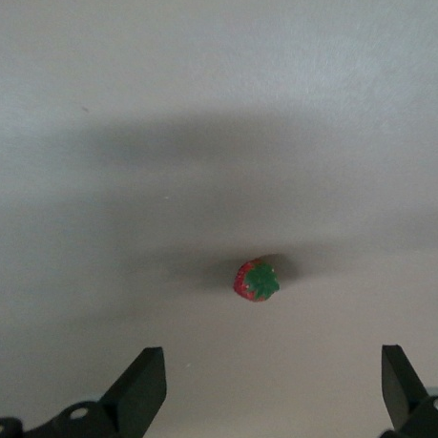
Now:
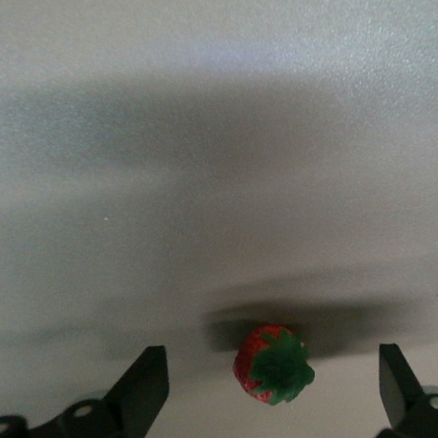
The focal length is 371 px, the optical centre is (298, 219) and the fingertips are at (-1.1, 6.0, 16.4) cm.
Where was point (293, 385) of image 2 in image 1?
[266, 290]
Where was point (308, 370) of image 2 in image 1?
[275, 283]
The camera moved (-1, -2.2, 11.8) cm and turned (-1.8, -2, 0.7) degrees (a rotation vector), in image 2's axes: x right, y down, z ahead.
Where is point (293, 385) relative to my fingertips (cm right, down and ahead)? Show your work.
Match in image 1: (266, 290)
Lens distortion: small
With the camera's turn undone = (266, 290) rotated by (1.8, 2, -0.7) degrees = (280, 278)
Parallax in y = 278 − 385 = -107 px
Pixels from centre = 278 − 219 = 59 px
Depth = (focal length × move down − pixels from centre × move ahead) ÷ parallax = (371 × (-2.2) − 59 × 11.8) ÷ (-107) = (-816.2 − 696.2) ÷ (-107) = -1512.4 ÷ (-107) = 14.1 cm
Right of the camera = (x − centre x) × depth ÷ focal length = (293 − 298) × 14.1 ÷ 371 = -0.2 cm
Down from the camera = (y − centre y) × depth ÷ focal length = (385 − 219) × 14.1 ÷ 371 = 6.3 cm
From the fingertips = (right, down, depth) − fingertips = (-0.2, 6.3, 14.1) − (-1.1, 6.0, 16.4) = (0.9, 0.3, -2.3) cm
Would the fingertips close on that exact spot? yes
